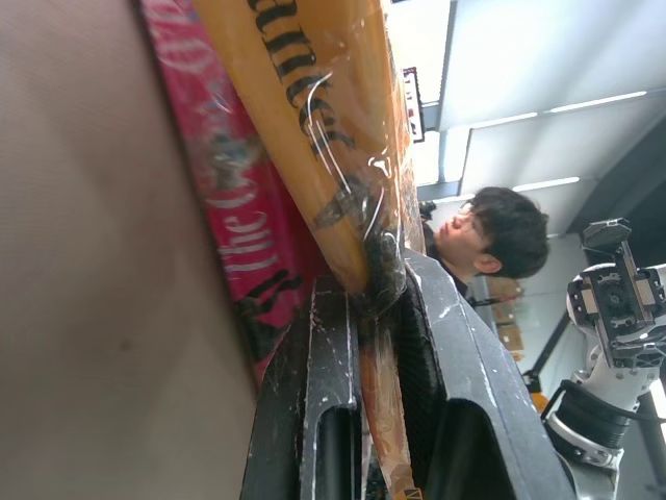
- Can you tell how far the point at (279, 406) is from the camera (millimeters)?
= 62
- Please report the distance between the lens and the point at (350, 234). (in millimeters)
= 68
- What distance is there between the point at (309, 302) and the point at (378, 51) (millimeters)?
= 43
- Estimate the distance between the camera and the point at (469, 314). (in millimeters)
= 71
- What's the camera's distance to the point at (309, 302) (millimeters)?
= 74
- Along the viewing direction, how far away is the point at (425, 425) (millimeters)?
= 64
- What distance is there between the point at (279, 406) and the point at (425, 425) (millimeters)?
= 23
